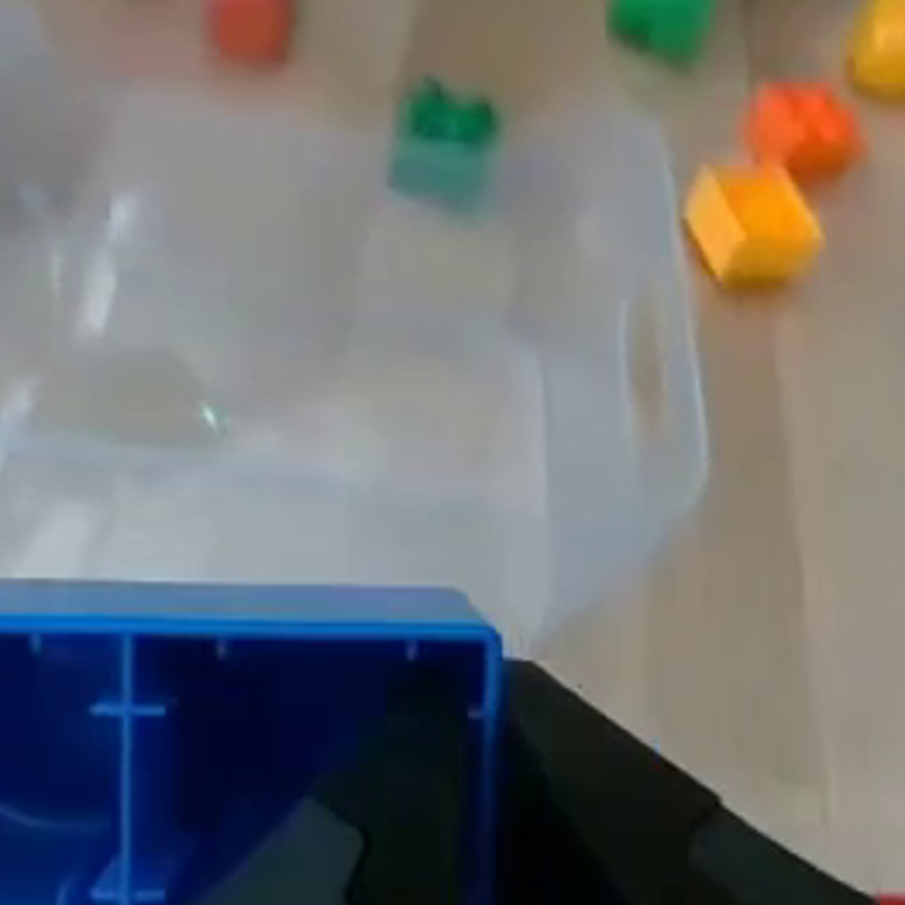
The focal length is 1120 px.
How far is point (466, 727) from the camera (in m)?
0.088
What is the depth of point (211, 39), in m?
0.405
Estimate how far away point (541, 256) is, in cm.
37.9
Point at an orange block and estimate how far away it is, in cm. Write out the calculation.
Pixel: (800, 129)
Edges: (748, 132), (858, 132)
Size in pixels = 858 - 748 = 110 px
True size ≈ 3.9 cm
Depth = focal length · true size / size in pixels = 1120 · 3.9 / 110 = 39.7 cm
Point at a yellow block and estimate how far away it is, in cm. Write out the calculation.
Pixel: (748, 215)
Edges: (749, 170), (757, 284)
Size in pixels = √((757 - 749)² + (284 - 170)²) = 114 px
True size ≈ 4.0 cm
Depth = focal length · true size / size in pixels = 1120 · 4.0 / 114 = 39.3 cm
